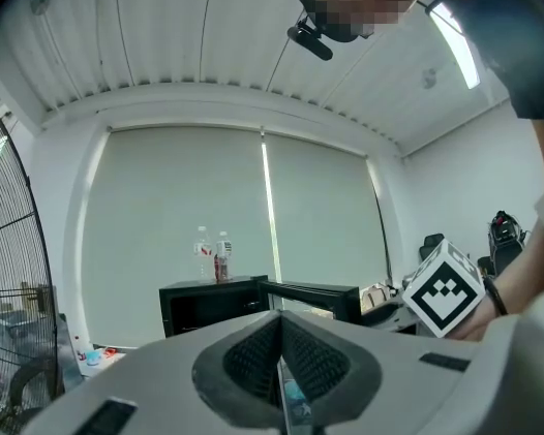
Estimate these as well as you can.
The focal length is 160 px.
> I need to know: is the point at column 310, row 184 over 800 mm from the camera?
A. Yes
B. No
A
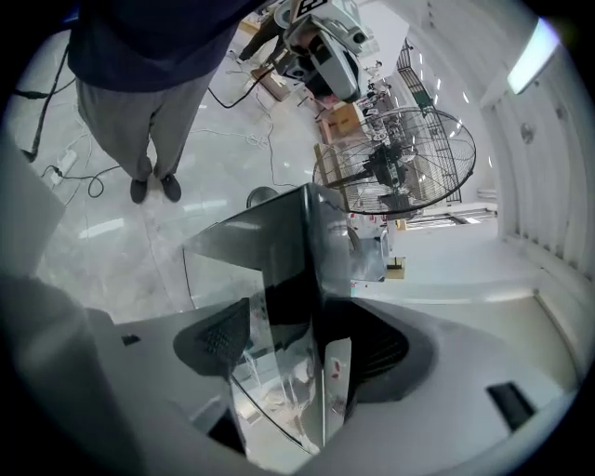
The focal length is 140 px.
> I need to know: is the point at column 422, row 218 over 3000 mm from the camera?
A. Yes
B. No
A
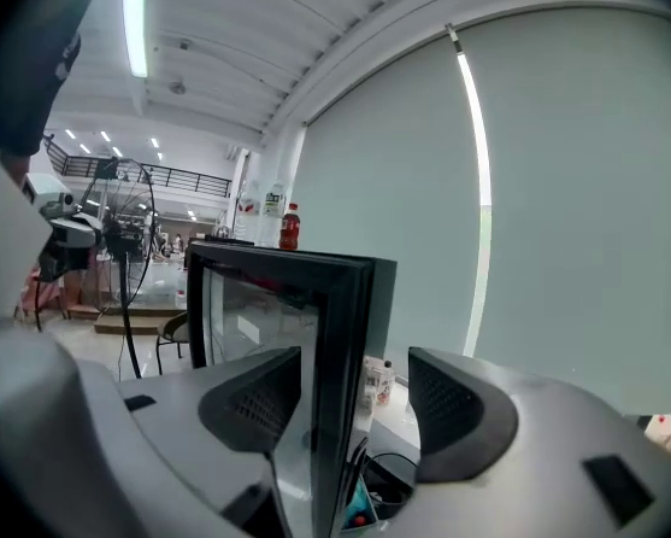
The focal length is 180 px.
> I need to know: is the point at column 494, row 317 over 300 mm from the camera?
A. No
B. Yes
B
